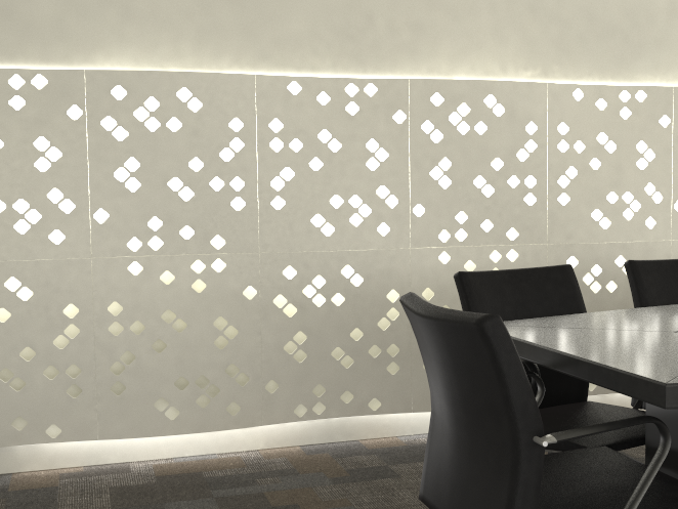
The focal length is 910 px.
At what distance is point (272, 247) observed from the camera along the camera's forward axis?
3.38 metres

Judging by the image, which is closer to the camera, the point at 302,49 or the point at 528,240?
the point at 302,49

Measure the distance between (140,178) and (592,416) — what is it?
1783 mm

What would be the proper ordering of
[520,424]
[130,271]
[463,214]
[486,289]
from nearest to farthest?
[520,424]
[486,289]
[130,271]
[463,214]

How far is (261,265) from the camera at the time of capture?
133 inches

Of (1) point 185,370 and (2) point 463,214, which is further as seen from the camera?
(2) point 463,214

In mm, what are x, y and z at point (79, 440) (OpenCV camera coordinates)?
(-922, 663, 3239)

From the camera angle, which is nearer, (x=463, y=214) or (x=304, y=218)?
(x=304, y=218)

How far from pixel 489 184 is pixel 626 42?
2.85ft

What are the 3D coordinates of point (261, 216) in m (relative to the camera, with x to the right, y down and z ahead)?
(-0.29, -0.14, 3.37)

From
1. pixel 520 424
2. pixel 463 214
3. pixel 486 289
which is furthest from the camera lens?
pixel 463 214

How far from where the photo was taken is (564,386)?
8.25 ft

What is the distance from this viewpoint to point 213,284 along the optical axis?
334 centimetres

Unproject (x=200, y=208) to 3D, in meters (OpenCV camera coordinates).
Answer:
(-0.50, -0.17, 3.31)

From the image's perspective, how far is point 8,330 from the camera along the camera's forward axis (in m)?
3.14

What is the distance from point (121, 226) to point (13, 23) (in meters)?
0.78

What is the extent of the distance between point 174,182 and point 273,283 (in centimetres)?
52

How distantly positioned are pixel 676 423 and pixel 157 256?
6.58 ft

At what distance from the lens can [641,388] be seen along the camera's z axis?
1.46 metres

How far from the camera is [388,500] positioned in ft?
9.37

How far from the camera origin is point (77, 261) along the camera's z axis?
3192 mm

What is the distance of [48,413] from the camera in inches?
126

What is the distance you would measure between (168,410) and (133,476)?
0.30 meters
